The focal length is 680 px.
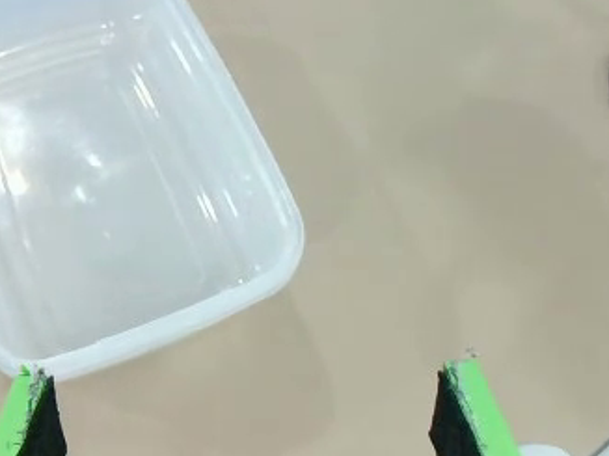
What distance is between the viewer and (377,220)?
0.563m

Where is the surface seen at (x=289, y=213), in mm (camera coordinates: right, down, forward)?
(-9, -9, 417)

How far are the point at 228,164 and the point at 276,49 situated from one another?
19.2 centimetres

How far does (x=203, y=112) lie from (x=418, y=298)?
8.84 inches

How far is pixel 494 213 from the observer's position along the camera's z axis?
59.4 centimetres

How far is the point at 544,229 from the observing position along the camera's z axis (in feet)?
1.969

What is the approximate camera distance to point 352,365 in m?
0.506

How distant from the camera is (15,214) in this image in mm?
484

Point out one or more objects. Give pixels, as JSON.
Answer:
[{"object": "clear bin", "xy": [103, 160]}]

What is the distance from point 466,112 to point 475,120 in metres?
0.012

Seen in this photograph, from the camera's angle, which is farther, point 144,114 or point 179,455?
point 144,114

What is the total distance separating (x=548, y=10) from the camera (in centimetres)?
73.7

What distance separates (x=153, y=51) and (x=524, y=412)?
424 mm

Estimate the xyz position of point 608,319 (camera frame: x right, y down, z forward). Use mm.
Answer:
(279, 84, 576)

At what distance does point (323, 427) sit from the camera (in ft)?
1.578

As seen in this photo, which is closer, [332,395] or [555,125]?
[332,395]

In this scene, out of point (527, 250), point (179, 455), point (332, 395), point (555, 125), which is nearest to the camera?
point (179, 455)

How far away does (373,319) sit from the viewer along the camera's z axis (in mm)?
525
